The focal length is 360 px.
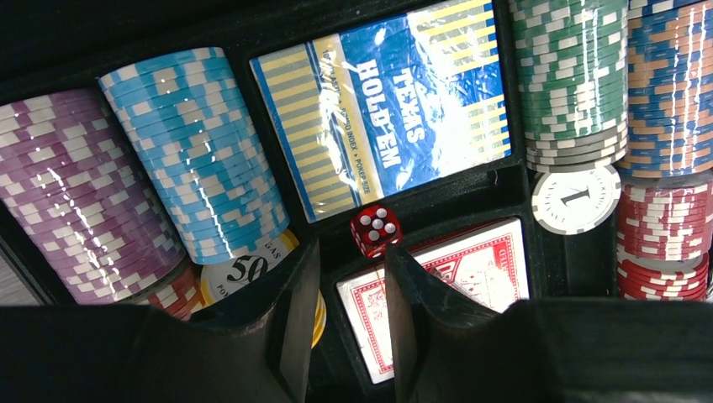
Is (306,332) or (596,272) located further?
(596,272)

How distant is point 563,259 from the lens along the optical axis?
18.9 centimetres

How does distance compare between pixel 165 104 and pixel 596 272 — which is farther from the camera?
pixel 596 272

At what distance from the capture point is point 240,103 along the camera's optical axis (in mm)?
123

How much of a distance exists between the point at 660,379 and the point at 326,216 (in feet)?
0.406

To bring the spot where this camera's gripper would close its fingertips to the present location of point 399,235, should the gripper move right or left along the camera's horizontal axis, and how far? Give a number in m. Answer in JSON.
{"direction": "right", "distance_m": 0.022}

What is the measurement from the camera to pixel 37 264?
5.08 inches

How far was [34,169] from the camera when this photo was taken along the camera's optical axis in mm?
106

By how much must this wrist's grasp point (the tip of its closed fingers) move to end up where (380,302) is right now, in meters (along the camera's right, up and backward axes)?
(0.014, -0.029, -0.021)

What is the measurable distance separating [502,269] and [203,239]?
135mm

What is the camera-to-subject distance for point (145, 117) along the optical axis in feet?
0.353

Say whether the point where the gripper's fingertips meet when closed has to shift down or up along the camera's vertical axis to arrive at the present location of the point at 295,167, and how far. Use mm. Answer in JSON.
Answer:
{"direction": "up", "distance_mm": 32}

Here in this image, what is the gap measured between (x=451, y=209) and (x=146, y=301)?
0.129 metres

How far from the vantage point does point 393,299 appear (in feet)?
0.350

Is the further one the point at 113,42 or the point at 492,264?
the point at 492,264

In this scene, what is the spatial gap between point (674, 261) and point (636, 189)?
0.149 feet

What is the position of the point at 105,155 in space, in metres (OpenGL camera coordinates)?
(-0.081, 0.015, -0.117)

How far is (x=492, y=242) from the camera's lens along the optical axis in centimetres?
16.9

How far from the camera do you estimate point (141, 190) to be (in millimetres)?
128

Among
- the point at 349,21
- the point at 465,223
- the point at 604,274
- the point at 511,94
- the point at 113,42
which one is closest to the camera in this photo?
the point at 113,42

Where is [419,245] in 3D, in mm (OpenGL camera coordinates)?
(29, -20, -168)

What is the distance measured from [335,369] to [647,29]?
0.200m

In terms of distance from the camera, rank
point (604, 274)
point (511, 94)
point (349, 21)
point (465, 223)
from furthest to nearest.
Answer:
1. point (604, 274)
2. point (465, 223)
3. point (511, 94)
4. point (349, 21)

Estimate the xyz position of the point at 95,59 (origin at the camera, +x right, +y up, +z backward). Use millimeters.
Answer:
(-77, 42, -106)

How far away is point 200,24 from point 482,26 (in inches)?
3.84

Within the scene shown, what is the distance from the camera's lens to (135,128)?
110mm

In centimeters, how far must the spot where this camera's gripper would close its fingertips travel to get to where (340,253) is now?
1.5
